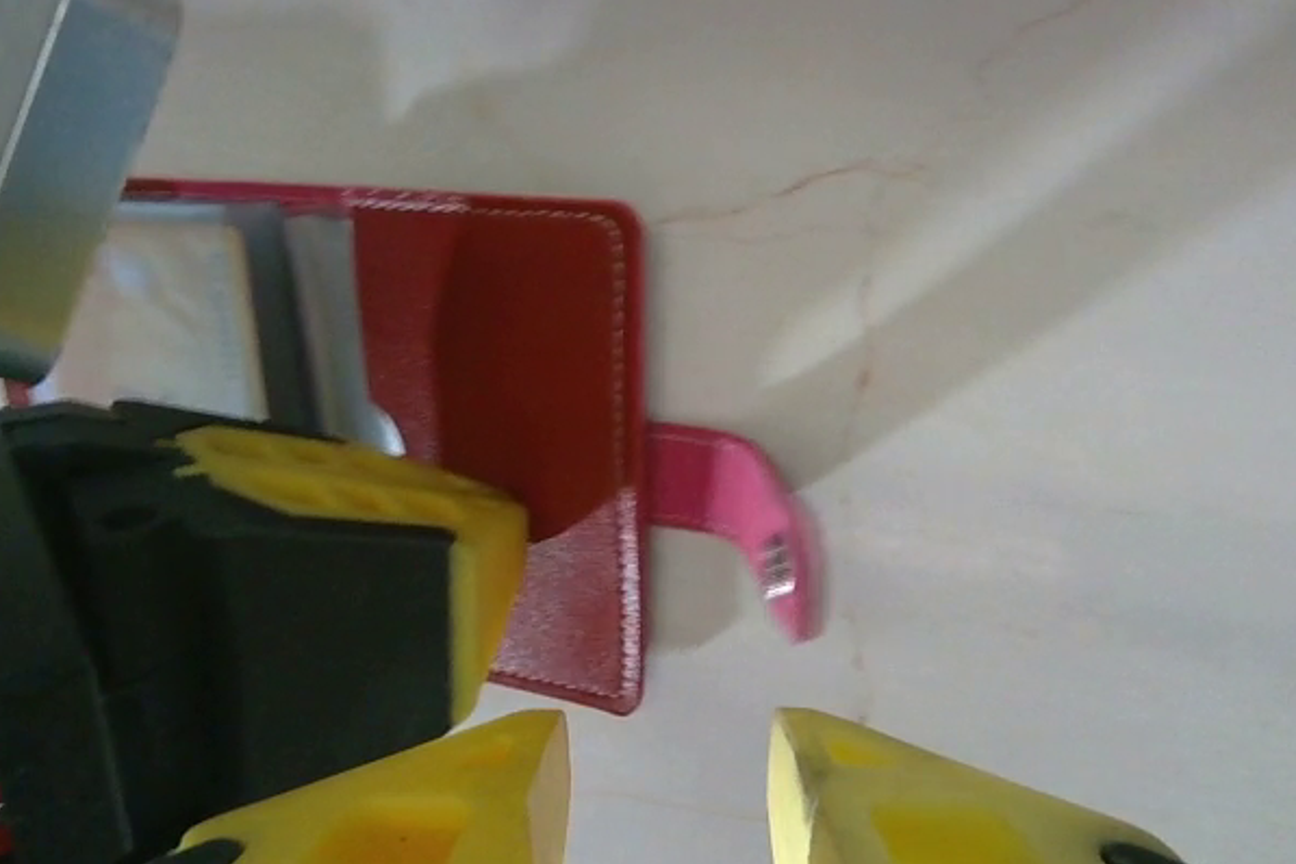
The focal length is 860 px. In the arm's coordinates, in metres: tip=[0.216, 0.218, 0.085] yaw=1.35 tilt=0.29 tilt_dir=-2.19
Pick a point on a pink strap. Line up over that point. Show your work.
Pink strap: at (732, 517)
Going straight down, the gripper lands at: (770, 503)
Error right in the image ≈ -0.007 m
Error up in the image ≈ -0.005 m
Image right, in the arm's axes = (cos(yaw), sin(yaw)) = (cos(1.35), sin(1.35)) = (0.219, 0.976)
Image up, in the arm's axes = (-sin(yaw), cos(yaw)) = (-0.976, 0.219)
Move = error right · image right + error up · image up = -0.007 · (0.219, 0.976) + (-0.005) · (-0.976, 0.219) = (0.003, -0.008) m
Target = tip + move = (0.216, 0.218) + (0.003, -0.008) = (0.219, 0.210) m
Distance to move = √(0.003² + (-0.008)²) = 0.009 m
Lined up before moving (within 0.02 m)? 0.009 < 0.02, so yes
